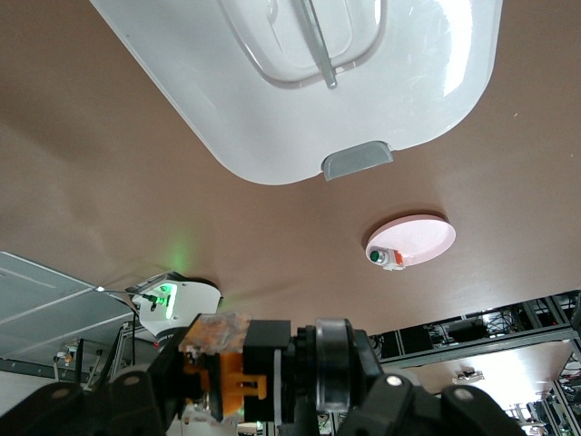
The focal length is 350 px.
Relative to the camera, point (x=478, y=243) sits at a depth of 78.4 cm.
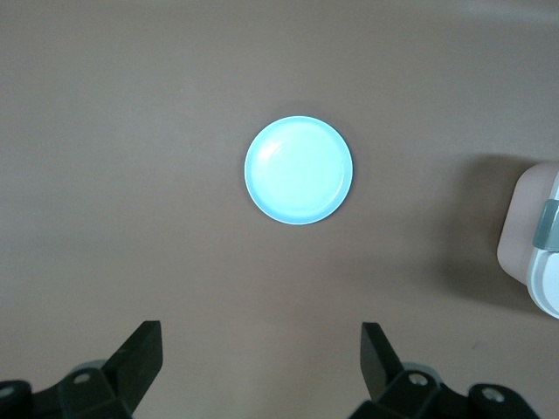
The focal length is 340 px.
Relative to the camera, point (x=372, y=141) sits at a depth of 58.3 cm.
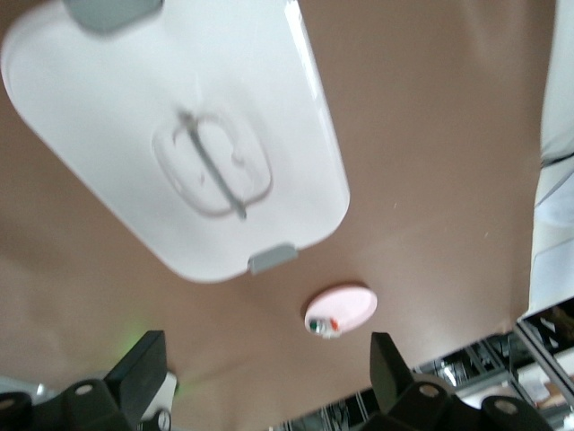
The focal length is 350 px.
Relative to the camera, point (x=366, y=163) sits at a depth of 57.8 cm.
